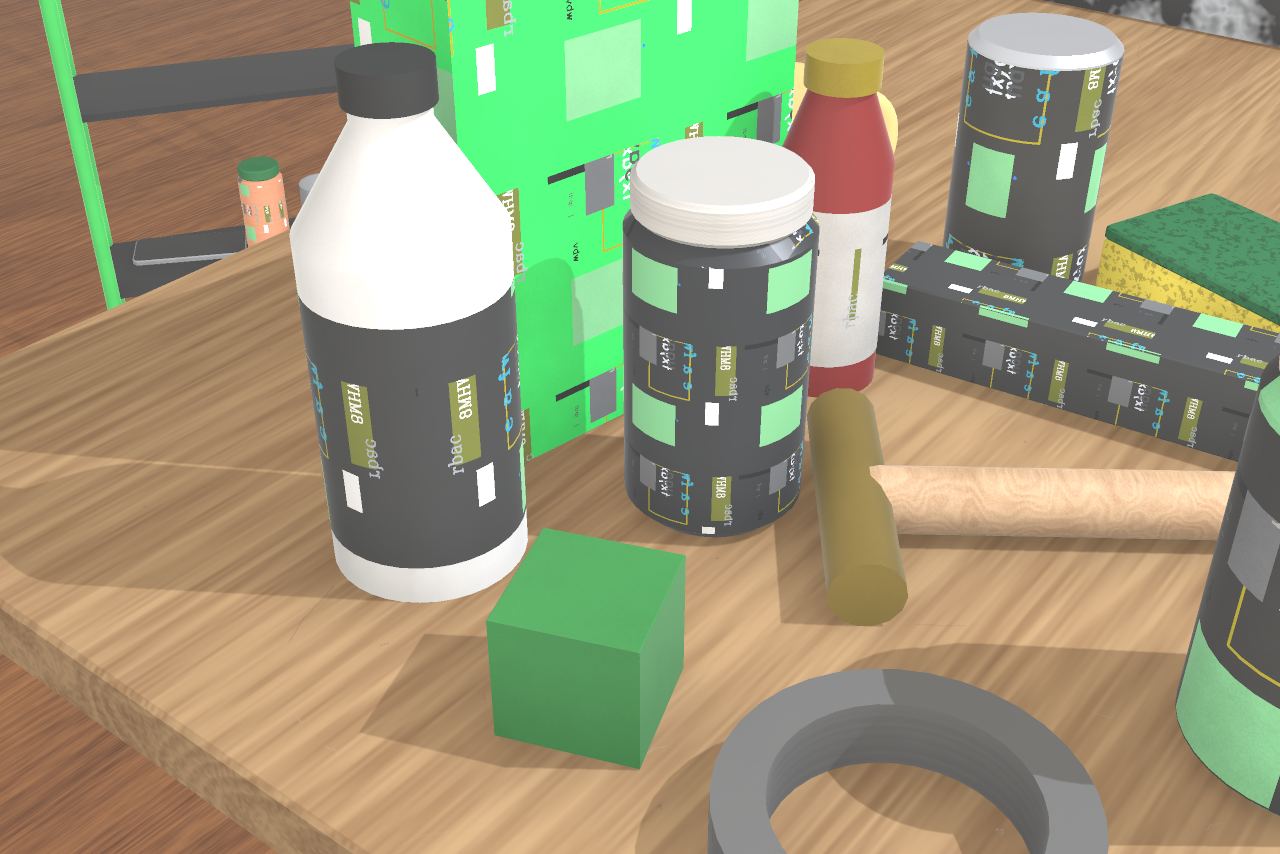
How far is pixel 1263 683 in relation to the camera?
16.00 inches

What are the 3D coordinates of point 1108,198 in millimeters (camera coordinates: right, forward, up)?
(250, 788, 122)

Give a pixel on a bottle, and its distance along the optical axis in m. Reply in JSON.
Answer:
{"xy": [845, 205], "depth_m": 0.572}

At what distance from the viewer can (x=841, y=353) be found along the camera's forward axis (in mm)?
608

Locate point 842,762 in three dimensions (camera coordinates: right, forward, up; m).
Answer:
(0.061, 0.443, -0.101)

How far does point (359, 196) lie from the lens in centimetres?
44.0

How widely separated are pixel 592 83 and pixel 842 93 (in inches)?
3.89

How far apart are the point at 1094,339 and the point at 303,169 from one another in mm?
2664

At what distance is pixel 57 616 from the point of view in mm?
502

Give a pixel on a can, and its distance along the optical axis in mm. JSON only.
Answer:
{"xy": [1032, 140], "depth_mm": 631}

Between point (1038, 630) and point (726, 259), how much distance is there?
16.3 cm

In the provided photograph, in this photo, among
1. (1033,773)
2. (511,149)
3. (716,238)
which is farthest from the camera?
(511,149)

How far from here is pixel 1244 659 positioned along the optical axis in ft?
1.35

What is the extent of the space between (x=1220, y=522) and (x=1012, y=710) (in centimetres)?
14.2

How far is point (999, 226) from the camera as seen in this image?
25.84 inches

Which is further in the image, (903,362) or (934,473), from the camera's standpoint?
(903,362)

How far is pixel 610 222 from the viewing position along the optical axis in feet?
1.83

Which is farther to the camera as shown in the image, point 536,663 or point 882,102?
point 882,102

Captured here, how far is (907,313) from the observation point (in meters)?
0.63
